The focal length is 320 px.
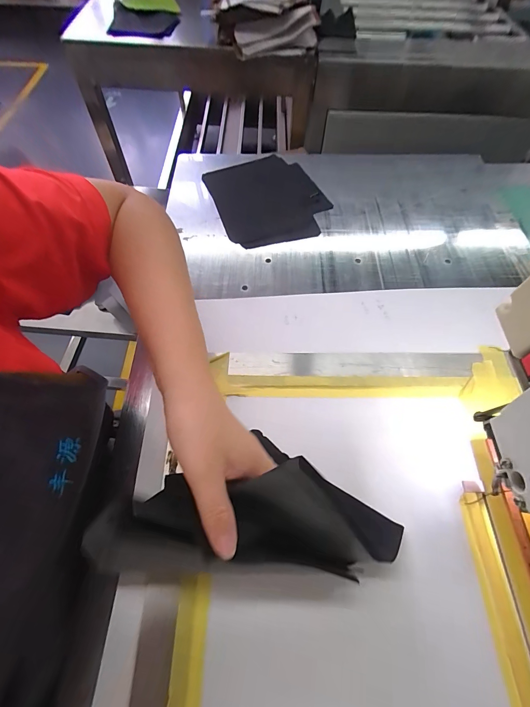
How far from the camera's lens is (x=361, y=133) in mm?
853

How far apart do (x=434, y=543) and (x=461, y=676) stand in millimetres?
83

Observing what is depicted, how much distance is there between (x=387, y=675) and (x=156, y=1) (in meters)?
1.359

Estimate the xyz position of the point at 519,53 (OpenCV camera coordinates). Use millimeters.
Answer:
(560, -660, 705)

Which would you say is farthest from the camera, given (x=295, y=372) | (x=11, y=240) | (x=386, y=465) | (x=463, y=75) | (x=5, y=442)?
(x=463, y=75)

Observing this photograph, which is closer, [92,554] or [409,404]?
[92,554]

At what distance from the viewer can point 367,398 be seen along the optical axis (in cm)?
33.4

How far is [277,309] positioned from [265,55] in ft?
2.104

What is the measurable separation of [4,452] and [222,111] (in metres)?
2.050

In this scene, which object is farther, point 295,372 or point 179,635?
point 295,372

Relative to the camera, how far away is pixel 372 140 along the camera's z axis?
867 mm

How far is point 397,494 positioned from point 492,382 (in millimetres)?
164

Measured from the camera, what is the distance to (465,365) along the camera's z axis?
0.352m

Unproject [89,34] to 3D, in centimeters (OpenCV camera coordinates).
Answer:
(-42.6, -77.6, 77.9)

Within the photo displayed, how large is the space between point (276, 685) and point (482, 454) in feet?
0.855

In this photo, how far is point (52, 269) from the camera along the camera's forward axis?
259mm

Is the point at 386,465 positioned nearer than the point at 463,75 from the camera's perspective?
Yes

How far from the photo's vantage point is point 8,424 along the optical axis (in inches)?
7.70

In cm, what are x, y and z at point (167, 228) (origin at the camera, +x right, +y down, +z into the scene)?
(-9.6, -12.2, 31.4)

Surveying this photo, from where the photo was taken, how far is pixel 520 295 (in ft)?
0.696

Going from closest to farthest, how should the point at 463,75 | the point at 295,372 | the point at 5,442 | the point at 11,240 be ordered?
the point at 5,442 < the point at 11,240 < the point at 295,372 < the point at 463,75

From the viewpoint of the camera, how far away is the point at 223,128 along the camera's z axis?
1.830 metres

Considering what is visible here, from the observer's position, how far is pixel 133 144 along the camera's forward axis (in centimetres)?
210.4
